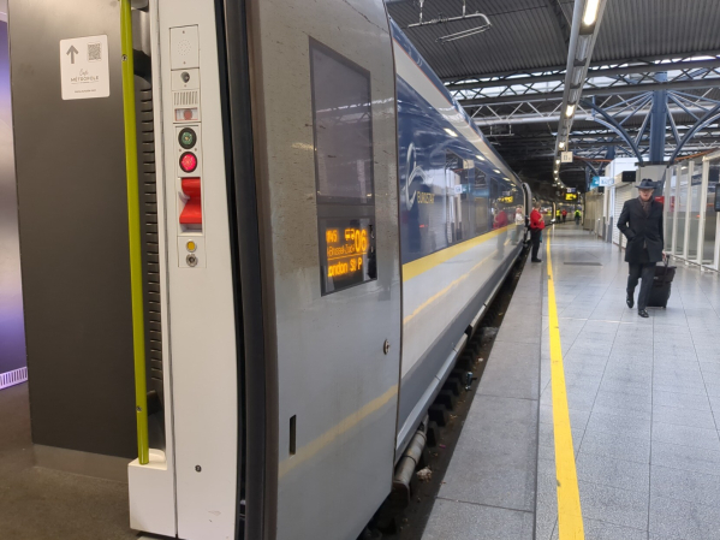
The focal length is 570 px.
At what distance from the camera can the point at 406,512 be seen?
358 cm

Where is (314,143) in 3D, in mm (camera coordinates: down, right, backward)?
(-420, -152, -1905)

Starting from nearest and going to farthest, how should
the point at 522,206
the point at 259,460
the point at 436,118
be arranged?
the point at 259,460
the point at 436,118
the point at 522,206

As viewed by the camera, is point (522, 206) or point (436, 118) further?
point (522, 206)

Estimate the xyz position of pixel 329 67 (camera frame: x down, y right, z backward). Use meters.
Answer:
(-0.71, -0.11, -2.03)

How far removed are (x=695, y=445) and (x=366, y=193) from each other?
3278mm

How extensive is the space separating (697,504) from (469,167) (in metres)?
4.12

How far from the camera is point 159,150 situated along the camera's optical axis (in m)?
1.76

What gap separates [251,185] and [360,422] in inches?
43.3

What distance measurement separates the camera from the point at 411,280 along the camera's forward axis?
11.0 ft

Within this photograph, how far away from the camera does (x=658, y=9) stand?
10362 millimetres

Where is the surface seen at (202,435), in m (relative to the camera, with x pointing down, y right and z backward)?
(0.53, -0.50, -1.82)

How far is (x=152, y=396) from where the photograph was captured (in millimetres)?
1956

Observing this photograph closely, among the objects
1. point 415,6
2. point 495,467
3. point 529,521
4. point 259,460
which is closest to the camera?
point 259,460

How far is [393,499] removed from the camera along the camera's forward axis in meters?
3.07

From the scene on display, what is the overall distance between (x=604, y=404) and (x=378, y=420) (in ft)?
10.1

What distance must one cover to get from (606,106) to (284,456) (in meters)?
26.4

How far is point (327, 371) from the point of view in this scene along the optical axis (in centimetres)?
197

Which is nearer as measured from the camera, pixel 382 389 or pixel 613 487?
pixel 382 389

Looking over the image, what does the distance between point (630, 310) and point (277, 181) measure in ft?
28.0

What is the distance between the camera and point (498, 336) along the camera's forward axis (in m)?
7.07

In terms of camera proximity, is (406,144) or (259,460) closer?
(259,460)

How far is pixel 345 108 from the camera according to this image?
215 centimetres
